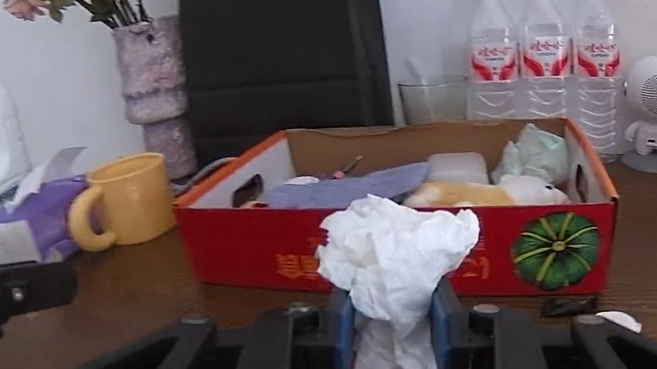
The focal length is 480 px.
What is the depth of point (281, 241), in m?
0.343
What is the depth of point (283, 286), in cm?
36.2
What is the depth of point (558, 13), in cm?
52.7
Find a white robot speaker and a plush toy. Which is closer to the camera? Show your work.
White robot speaker: at (656, 89), depth ≈ 48.7 cm
Plush toy: at (527, 190), depth ≈ 37.4 cm
Compare the depths: 37.4 < 48.7
Answer: plush toy
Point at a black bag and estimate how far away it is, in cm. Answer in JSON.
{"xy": [281, 22], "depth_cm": 54.2}
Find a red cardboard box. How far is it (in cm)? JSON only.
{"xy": [238, 245], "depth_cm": 35.6}
